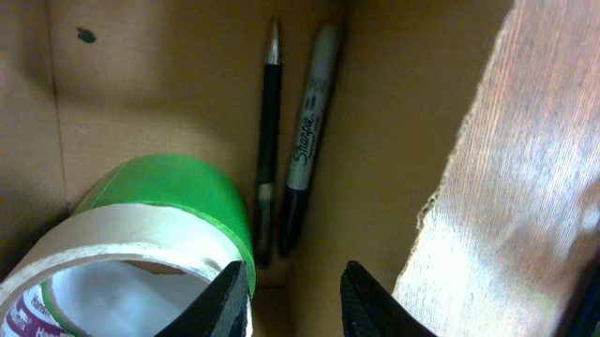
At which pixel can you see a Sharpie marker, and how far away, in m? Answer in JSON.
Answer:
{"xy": [307, 131], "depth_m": 0.166}

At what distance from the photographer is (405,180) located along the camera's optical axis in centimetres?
9.4

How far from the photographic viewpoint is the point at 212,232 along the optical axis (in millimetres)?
119

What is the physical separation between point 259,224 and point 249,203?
0.046ft

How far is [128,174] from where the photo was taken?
0.14 metres

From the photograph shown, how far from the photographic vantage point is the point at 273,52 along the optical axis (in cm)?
14.9

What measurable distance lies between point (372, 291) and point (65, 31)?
15.8 cm

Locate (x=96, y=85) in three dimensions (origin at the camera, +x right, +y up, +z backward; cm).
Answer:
(-9.5, 3.9, -14.0)

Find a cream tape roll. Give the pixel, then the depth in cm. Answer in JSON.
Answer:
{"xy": [112, 238], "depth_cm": 9.5}

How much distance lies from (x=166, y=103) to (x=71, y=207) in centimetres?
7.7

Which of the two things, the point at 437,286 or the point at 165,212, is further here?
the point at 437,286

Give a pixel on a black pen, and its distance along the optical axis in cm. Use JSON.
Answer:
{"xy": [269, 122], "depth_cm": 16.1}

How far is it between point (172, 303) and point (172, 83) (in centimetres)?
12.2

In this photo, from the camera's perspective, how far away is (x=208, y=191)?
14.1 centimetres

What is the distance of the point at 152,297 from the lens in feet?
0.56

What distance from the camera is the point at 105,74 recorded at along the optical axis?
13.9 cm

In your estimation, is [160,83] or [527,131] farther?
[527,131]

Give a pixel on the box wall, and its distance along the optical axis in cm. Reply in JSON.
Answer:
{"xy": [394, 122], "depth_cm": 10.4}

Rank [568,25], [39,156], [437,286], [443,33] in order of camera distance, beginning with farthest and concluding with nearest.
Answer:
[437,286] > [568,25] > [39,156] > [443,33]

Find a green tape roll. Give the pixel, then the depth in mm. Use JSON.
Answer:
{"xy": [187, 191], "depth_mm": 131}

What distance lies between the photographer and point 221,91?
15.3 cm

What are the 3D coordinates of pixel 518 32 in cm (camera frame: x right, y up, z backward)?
(12.6, 8.0, -17.5)
